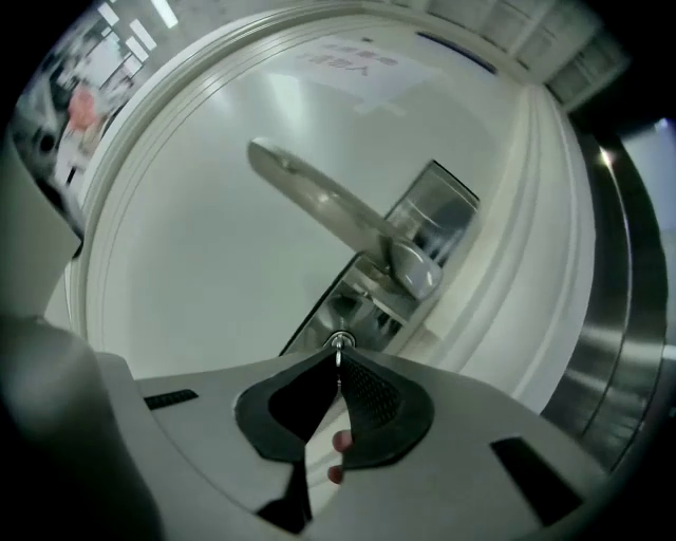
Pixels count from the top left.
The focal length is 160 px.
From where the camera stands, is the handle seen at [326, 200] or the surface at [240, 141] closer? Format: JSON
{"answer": "handle seen at [326, 200]"}
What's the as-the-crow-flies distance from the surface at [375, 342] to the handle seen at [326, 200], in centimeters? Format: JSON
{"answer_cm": 11}
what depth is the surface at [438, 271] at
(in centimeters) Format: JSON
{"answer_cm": 8}
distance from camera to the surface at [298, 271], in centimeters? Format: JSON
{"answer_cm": 14}
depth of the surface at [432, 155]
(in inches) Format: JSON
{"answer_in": 5}
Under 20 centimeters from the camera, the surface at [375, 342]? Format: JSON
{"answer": true}
